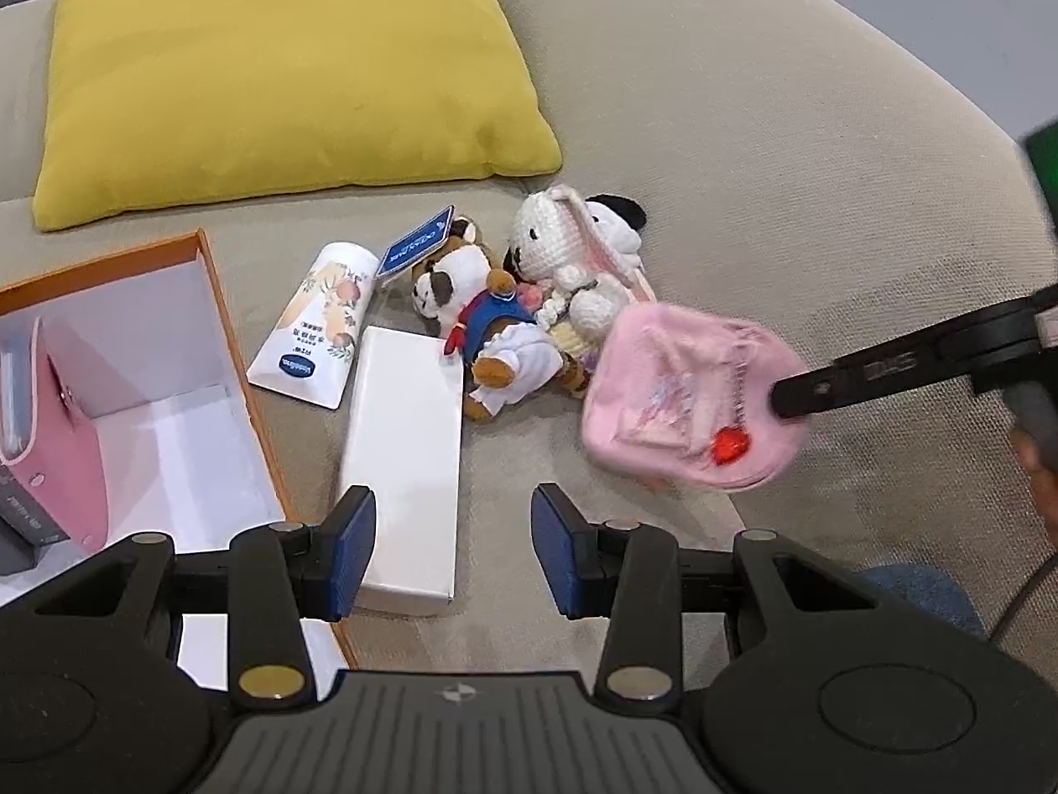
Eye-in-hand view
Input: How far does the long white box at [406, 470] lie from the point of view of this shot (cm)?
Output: 30.7 cm.
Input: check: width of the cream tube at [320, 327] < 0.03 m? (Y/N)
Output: N.
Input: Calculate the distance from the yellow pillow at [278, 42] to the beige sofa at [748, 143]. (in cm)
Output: 36.0 cm.
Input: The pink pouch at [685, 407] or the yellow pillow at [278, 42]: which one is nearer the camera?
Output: The pink pouch.
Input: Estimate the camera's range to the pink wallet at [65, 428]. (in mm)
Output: 243 mm.
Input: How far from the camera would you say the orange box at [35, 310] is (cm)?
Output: 23.3 cm.
